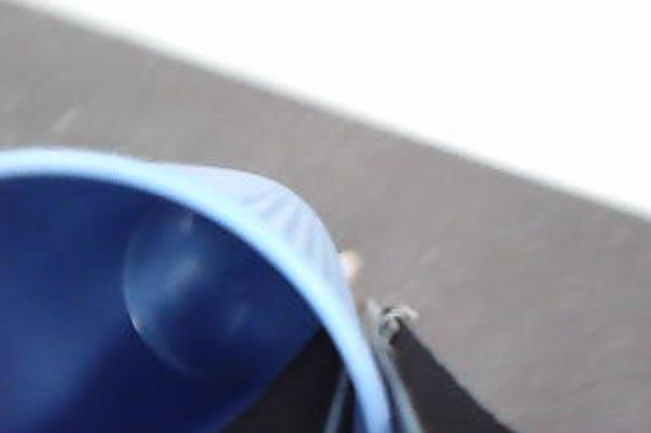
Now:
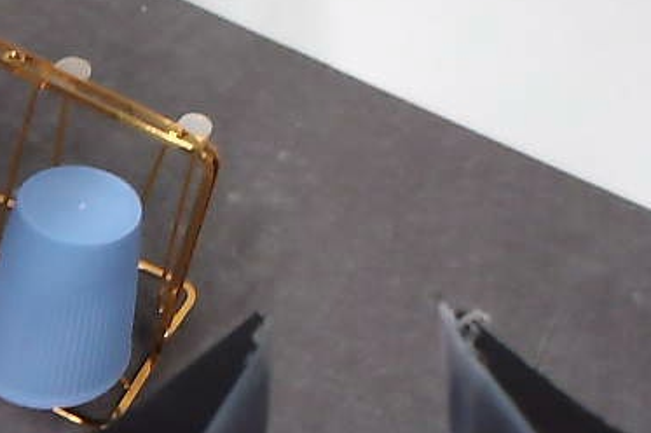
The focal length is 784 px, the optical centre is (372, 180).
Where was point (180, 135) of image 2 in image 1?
hidden
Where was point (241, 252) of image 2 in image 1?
hidden
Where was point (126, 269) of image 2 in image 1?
hidden
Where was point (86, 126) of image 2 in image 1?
hidden
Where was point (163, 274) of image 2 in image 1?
hidden
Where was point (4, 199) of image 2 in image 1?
hidden
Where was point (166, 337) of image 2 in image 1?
out of view
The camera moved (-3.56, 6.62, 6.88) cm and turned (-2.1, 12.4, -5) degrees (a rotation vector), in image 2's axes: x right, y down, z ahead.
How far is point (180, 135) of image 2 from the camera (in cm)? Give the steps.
Match in image 1: hidden, so can't triangulate
Estimated depth ~ 39.7 cm
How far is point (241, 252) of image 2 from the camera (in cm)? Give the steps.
Match in image 1: hidden, so can't triangulate
Estimated depth ~ 59.4 cm
